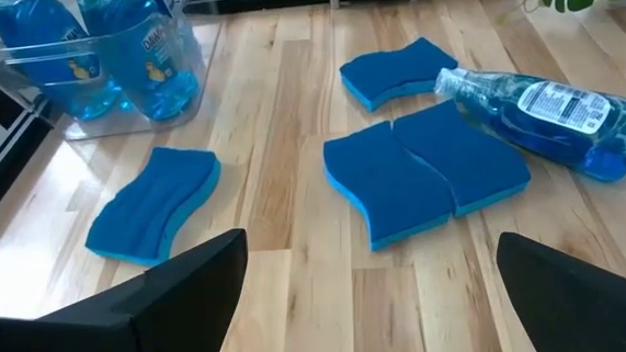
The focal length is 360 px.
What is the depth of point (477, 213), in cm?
26.8
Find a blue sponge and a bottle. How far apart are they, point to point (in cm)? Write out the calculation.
Blue sponge: at (137, 224), depth ≈ 27.3 cm
Bottle: at (582, 126), depth ≈ 25.6 cm
Offset in the image plane ≈ 34.2 cm
Depth offset = 27.3 − 25.6 = 1.7 cm
Straight-line distance = √(offset in the image plane² + depth offset²) = √(34.2² + 1.7²) = 34.2 cm
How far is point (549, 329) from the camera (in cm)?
8.5
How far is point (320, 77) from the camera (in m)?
0.39
